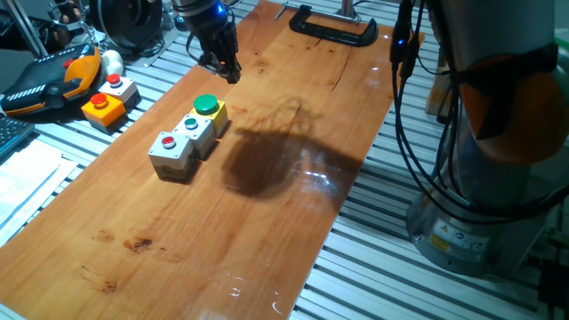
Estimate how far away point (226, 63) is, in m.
0.796
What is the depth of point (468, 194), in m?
0.663
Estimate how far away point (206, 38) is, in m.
0.738
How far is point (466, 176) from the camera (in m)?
0.669
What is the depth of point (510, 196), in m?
0.647
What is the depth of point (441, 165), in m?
0.711
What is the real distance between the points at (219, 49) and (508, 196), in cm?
56.1
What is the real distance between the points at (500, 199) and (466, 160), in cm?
7.9
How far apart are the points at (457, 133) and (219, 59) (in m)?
0.457
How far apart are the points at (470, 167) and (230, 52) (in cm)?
48.8
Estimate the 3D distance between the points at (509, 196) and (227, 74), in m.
0.551
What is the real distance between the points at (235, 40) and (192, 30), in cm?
10.8
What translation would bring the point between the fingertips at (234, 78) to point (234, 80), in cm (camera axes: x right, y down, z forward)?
0.2, 0.7, -1.5
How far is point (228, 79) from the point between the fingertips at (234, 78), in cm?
2.2
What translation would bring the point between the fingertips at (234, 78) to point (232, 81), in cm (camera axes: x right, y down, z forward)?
-0.1, 0.9, -2.0
